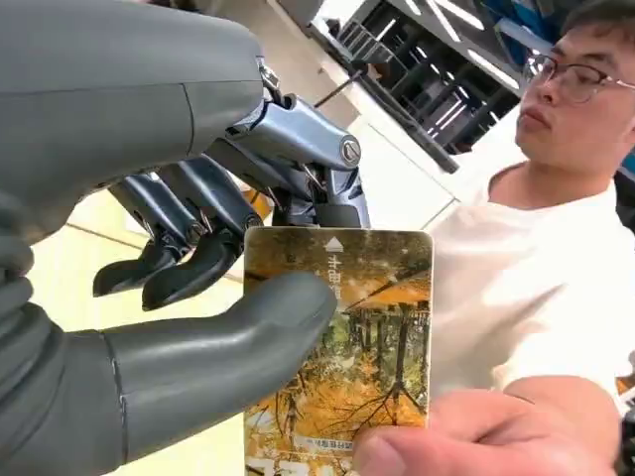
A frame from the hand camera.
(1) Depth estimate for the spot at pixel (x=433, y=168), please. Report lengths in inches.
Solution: 18.2
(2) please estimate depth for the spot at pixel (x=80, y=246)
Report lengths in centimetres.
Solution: 37.0
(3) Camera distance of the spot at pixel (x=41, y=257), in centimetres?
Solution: 33.3
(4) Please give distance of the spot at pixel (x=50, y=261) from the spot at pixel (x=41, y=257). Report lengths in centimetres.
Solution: 0.7
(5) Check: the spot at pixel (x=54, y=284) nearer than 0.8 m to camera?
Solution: yep
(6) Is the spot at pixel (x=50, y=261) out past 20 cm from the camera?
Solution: yep
